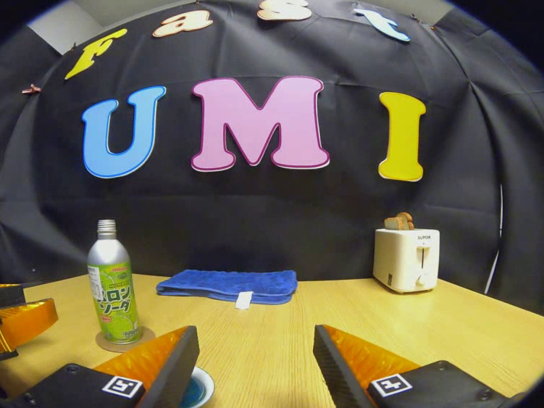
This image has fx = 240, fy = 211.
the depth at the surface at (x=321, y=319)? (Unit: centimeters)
37.2

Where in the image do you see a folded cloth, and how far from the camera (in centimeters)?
(x=227, y=285), 55.0 cm

